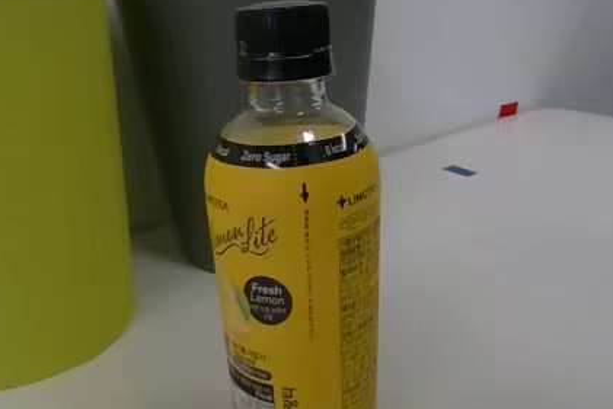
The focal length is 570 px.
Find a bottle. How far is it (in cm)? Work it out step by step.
Pixel: (297, 287)
Endpoints: (214, 261), (379, 261)
Size in pixels = 379 − 214 = 165 px
Actual size ≈ 6.0 cm
Distance = focal length × actual size ÷ size in pixels = 570 × 6.0 ÷ 165 = 20.7 cm
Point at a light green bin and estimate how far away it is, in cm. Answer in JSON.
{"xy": [24, 168], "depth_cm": 29.3}
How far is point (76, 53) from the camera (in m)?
0.294
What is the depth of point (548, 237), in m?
0.485
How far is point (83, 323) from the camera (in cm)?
35.9
